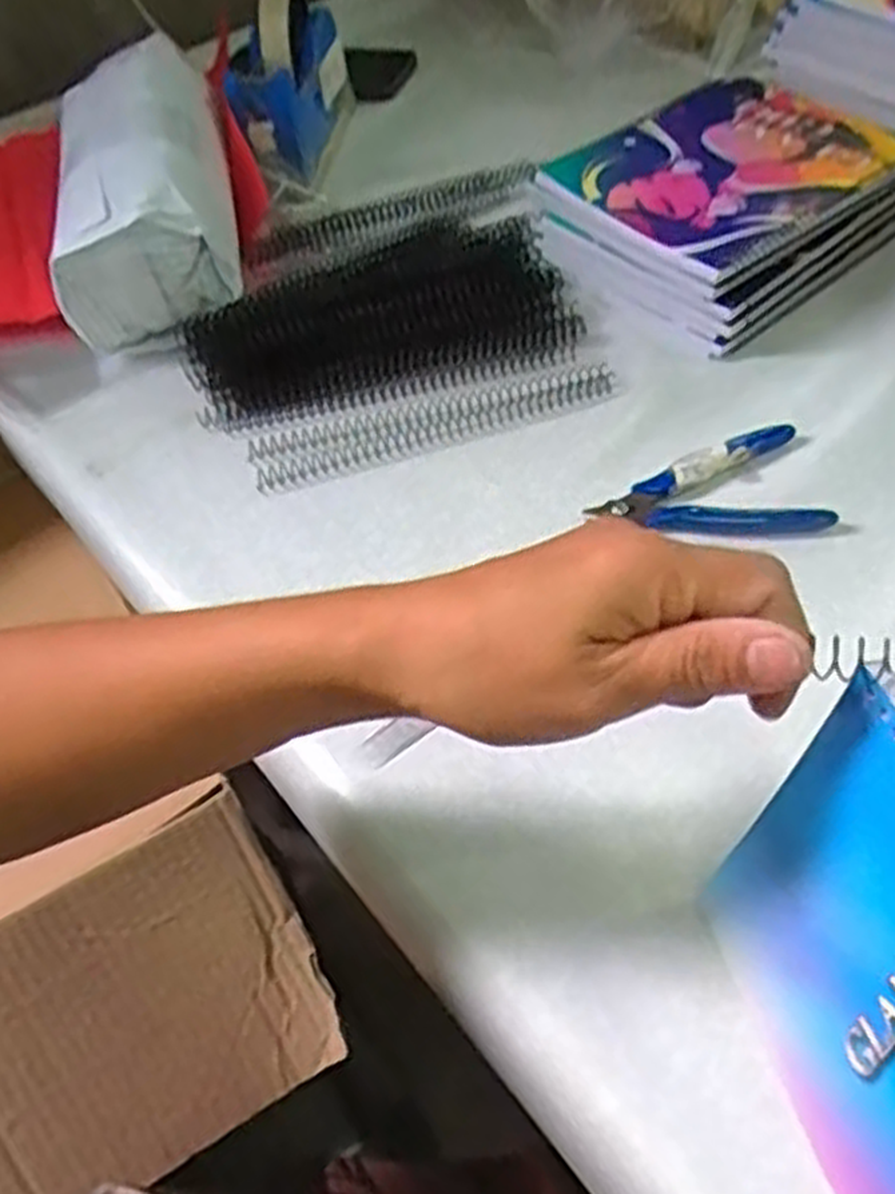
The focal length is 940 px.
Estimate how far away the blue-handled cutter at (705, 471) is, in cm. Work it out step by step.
Opposite edges: (585, 511), (838, 521)
Physical size across the view ≈ 13.0 cm
Size in the image = sqrt((838 - 585)^2 + (521 - 511)^2) = 253 px
Distance = focal length * physical size / size in the image = 940 * 13.0 / 253 = 48.3 cm
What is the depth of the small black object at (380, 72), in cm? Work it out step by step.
Opposite edges: (345, 63), (417, 63)
Physical size across the view ≈ 6.1 cm
Size in the image = 417 - 345 = 72 px
Distance = focal length * physical size / size in the image = 940 * 6.1 / 72 = 79.6 cm
